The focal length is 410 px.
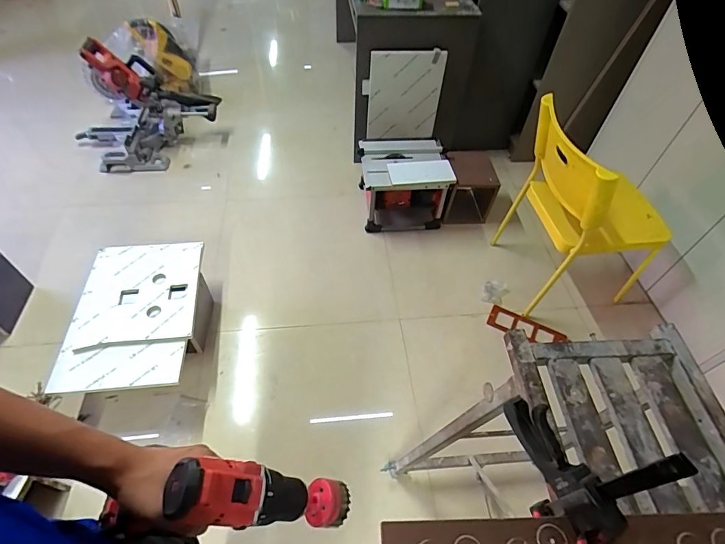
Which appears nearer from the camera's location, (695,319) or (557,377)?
(557,377)

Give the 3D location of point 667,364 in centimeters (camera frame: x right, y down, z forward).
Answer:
(51.1, 15.4, 68.2)

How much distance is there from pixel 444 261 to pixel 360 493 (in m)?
1.181

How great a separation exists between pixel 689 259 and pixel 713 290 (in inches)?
6.04

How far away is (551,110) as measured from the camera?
4.586 feet

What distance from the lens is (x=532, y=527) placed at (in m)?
0.500

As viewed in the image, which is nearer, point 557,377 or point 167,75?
point 557,377

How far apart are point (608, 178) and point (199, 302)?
1451 millimetres

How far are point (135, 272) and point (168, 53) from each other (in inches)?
53.86

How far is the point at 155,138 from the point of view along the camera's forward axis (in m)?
2.156

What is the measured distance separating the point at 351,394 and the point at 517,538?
1.127 m

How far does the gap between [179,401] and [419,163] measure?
1.403m

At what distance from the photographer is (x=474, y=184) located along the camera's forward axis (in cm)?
201.1

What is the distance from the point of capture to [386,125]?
2158 millimetres

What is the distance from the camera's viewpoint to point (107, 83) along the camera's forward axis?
191.1 cm

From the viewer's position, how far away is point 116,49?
7.084 feet

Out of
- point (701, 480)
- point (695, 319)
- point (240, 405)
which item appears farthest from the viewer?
point (695, 319)

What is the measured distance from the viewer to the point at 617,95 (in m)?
2.060

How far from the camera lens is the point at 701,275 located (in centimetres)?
161.7

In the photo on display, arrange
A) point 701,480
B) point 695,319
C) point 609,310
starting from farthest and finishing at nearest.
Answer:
point 609,310 > point 695,319 > point 701,480

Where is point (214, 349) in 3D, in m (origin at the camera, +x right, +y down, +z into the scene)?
(-0.577, 0.304, 1.590)

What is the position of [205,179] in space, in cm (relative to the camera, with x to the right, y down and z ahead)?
(-81.4, -47.7, 210.5)

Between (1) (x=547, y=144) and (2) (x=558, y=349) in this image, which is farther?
(1) (x=547, y=144)
